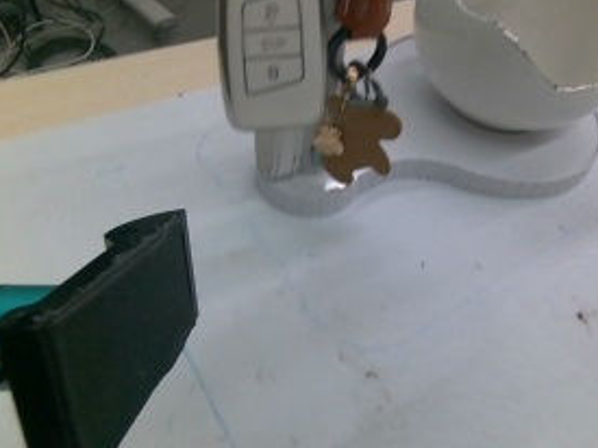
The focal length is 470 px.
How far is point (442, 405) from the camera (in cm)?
19.6
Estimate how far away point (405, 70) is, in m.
0.330
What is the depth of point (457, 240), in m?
0.257
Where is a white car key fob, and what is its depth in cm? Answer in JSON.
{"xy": [270, 27], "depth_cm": 16.8}
